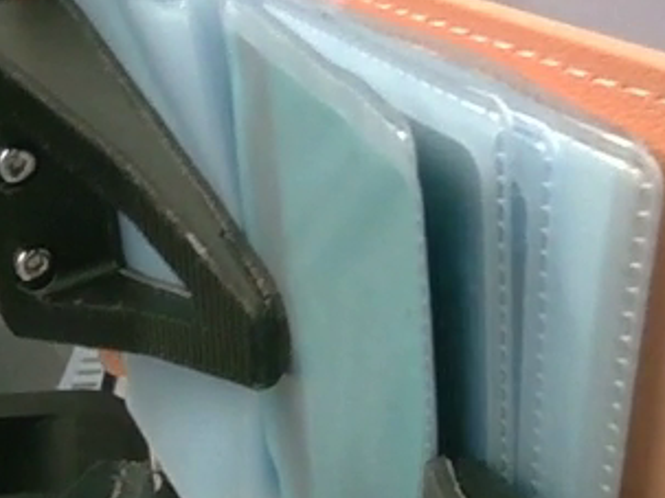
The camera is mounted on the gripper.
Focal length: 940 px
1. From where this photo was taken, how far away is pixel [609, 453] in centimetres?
about 8.1 cm
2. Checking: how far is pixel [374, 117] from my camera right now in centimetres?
about 8.9 cm
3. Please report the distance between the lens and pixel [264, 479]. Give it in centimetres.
about 15.4 cm
